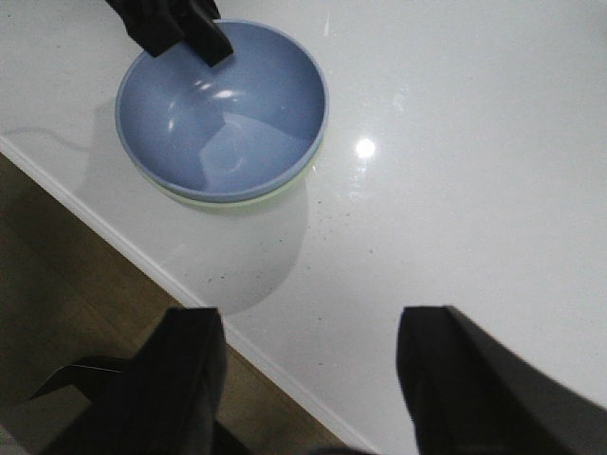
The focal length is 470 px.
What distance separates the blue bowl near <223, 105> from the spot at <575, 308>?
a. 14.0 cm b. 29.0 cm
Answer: b
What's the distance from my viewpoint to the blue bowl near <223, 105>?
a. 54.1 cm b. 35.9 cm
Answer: b
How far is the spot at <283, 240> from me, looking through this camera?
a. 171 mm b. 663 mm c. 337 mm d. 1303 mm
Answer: c
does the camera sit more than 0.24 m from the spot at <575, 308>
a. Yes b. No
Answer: a
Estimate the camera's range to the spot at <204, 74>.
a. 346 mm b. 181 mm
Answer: a
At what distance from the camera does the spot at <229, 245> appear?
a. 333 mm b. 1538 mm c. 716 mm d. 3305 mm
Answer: a
